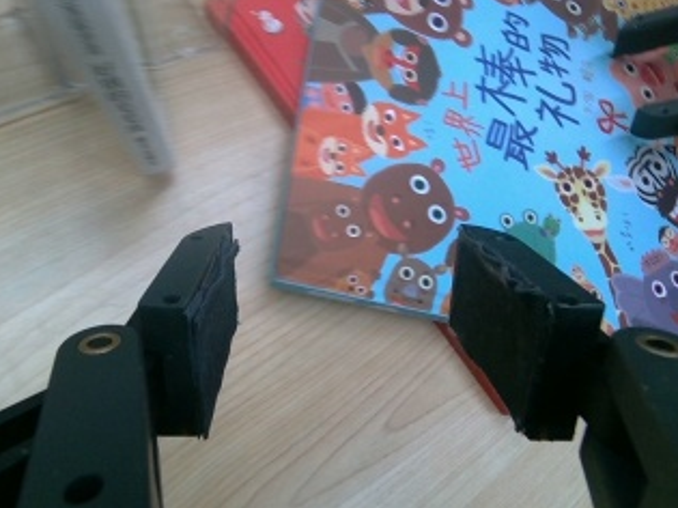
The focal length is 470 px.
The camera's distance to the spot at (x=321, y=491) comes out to 188 millimeters.
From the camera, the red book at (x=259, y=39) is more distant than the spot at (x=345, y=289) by 32 millimeters.
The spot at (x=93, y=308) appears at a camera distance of 178 millimeters.
